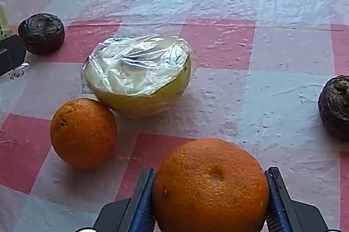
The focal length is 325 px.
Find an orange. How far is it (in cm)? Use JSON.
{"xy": [211, 196], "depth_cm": 9.4}
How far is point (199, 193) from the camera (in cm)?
9.4
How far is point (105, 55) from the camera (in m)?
0.183
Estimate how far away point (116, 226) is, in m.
0.084
